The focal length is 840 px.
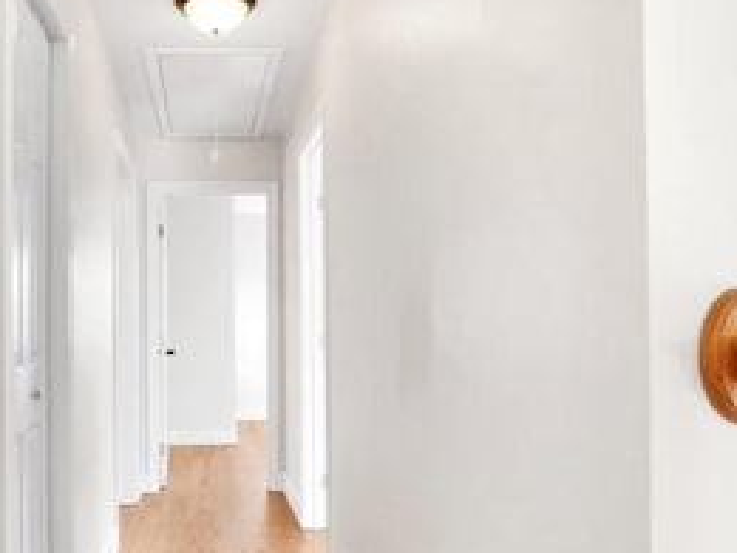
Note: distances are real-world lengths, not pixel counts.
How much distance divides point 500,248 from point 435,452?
626 millimetres

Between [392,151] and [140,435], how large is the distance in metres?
3.36

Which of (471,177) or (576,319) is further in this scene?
(471,177)

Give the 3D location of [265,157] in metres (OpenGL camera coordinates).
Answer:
(-0.74, 0.82, -5.81)

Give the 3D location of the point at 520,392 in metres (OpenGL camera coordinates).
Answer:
(0.24, -0.20, -1.49)

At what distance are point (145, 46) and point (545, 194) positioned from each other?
10.1 ft

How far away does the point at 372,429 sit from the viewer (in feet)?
8.97

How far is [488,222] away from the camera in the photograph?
165 centimetres

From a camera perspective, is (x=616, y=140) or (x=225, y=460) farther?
(x=225, y=460)

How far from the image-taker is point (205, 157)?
5738mm

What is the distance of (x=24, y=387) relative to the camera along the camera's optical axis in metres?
2.30

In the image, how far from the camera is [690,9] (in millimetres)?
1126

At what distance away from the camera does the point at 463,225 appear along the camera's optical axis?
5.92ft

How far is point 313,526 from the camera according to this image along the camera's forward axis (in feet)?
14.7

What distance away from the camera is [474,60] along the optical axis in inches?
68.1

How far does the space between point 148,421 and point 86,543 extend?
93.0 inches

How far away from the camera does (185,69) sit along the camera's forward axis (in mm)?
4345

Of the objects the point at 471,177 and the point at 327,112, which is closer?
the point at 471,177

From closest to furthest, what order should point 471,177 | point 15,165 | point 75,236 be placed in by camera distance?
1. point 471,177
2. point 15,165
3. point 75,236

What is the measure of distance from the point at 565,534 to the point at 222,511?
3.86 m

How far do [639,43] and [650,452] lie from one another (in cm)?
49

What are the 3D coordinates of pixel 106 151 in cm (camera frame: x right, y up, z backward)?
(-124, 59, -383)

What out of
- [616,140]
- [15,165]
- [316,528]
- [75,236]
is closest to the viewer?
[616,140]
